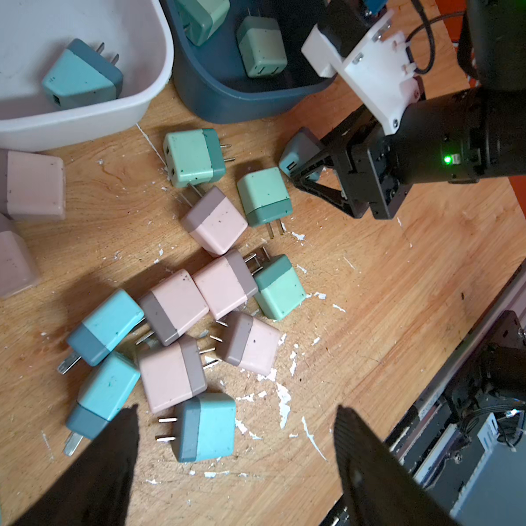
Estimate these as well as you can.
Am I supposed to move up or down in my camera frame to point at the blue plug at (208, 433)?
down
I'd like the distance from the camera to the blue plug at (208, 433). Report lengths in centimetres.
~22.7 cm
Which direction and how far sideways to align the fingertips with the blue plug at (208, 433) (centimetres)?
left 1.8 cm
